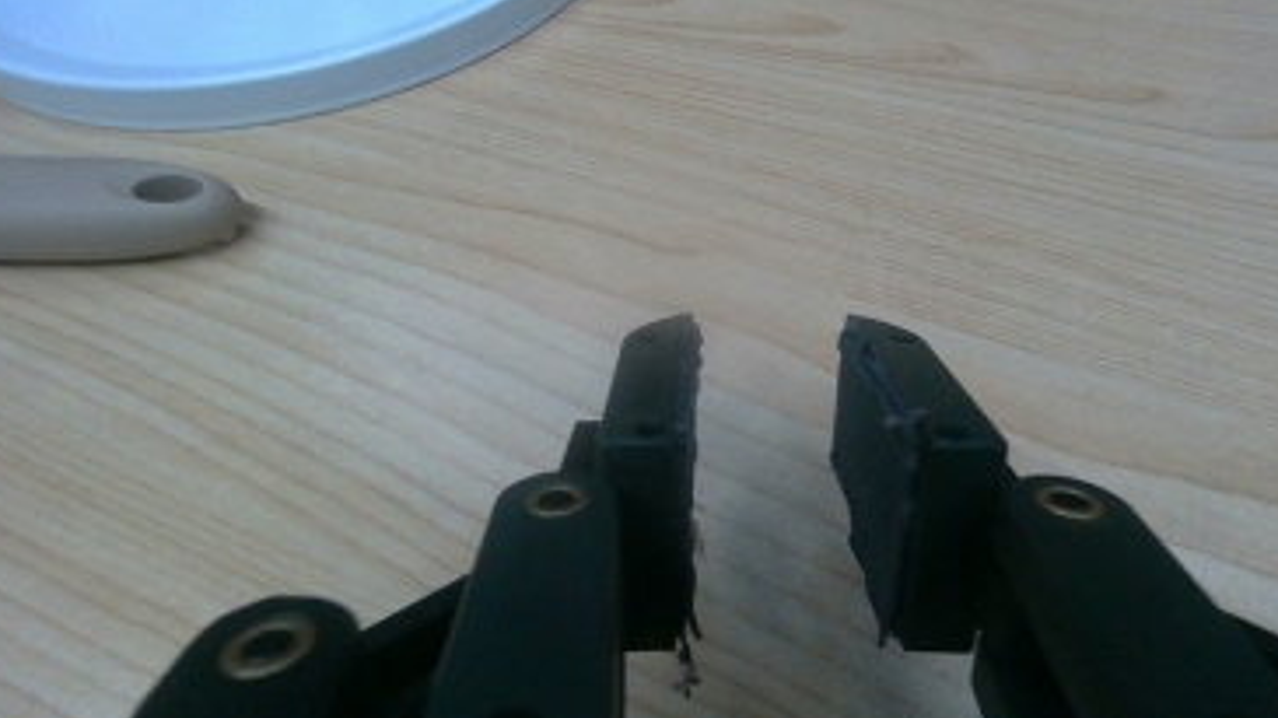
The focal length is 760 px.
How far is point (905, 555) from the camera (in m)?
0.08
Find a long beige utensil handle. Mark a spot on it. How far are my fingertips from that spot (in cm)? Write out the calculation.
Where the fingertips would meet: at (752, 394), depth ≈ 11.2 cm
Long beige utensil handle: at (40, 208), depth ≈ 15.3 cm
Forward = object depth − fingertip depth = 15.3 − 11.2 = 4.1 cm
Right of the fingertips ≈ -14.1 cm
Down from the fingertips ≈ -3.5 cm
Straight-line distance = √(forward² + right² + down²) = √(4.1² + (-14.1)² + (-3.5)²) = 15.1 cm
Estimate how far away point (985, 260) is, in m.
0.16
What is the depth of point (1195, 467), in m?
0.13
